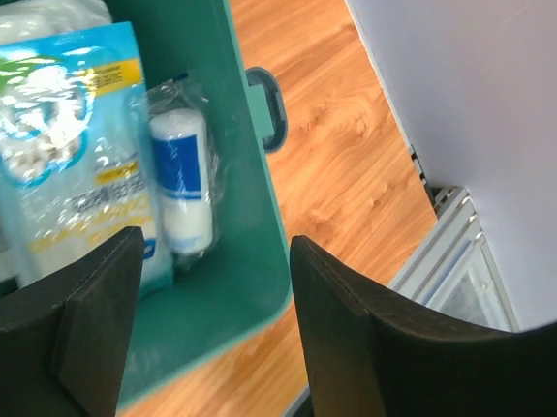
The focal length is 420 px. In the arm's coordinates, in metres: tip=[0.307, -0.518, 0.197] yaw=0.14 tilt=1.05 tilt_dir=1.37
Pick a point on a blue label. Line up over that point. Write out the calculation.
Blue label: at (176, 151)
Going straight down, the gripper lands at: (97, 230)
Error right in the image ≈ 0.016 m
Error up in the image ≈ 0.045 m
Image right, in the arm's axes = (cos(yaw), sin(yaw)) = (cos(0.14), sin(0.14)) = (0.990, 0.140)
Image up, in the arm's axes = (-sin(yaw), cos(yaw)) = (-0.140, 0.990)
Move = error right × image right + error up × image up = 0.016 × (0.990, 0.140) + 0.045 × (-0.140, 0.990) = (0.010, 0.047) m
Goal = tip + move = (0.307, -0.518) + (0.010, 0.047) = (0.317, -0.471) m
Length of the move = √(0.010² + 0.047²) = 0.048 m
Lined up to begin with (within 0.02 m)? 0.048 ≥ 0.02, so no
